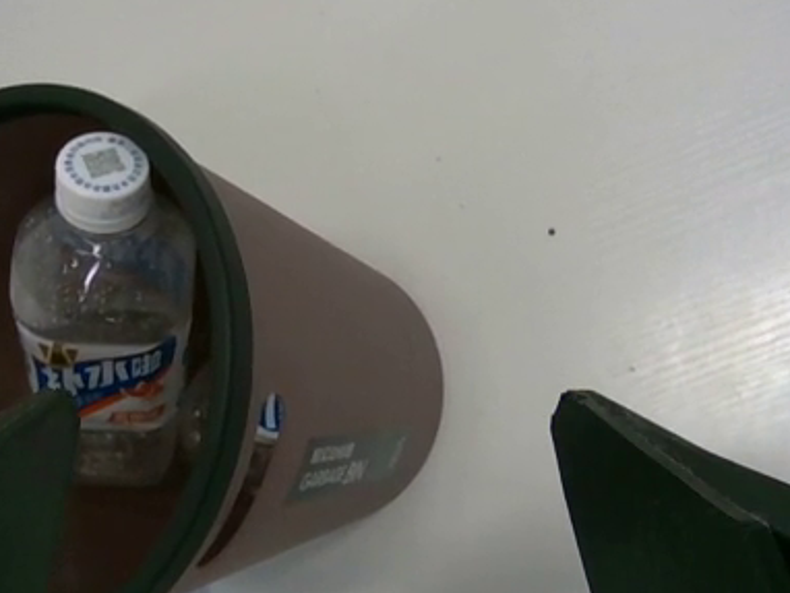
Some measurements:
Measured horizontally, which side edge of the photo is a longer distance from the bottle near column 102, row 253: left or right?
right
In a horizontally flipped, selfie-style version of this photo, is the bottle near column 102, row 253 on the left or right?
right
